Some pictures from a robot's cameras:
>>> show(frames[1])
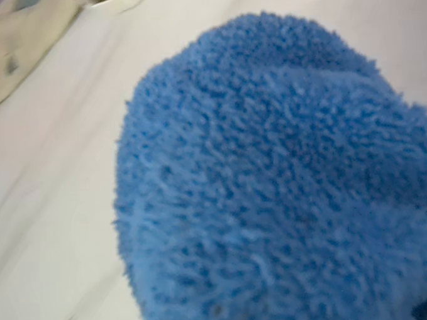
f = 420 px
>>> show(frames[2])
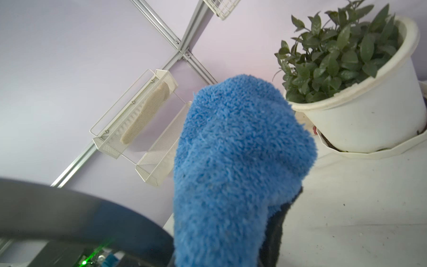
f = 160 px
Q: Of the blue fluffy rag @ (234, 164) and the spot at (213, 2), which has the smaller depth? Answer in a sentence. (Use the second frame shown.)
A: Looking at the blue fluffy rag @ (234, 164) and the spot at (213, 2), the camera sits closer to the blue fluffy rag @ (234, 164).
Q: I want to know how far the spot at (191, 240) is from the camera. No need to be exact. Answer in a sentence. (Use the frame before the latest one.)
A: From the lens, the spot at (191, 240) is about 0.06 metres away.
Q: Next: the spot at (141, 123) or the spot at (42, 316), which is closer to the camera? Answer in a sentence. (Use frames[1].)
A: Of the spot at (141, 123) and the spot at (42, 316), the lower depth value goes to the spot at (141, 123).
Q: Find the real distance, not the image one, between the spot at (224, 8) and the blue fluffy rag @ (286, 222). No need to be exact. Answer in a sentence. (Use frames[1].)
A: The spot at (224, 8) and the blue fluffy rag @ (286, 222) are 0.24 metres apart.
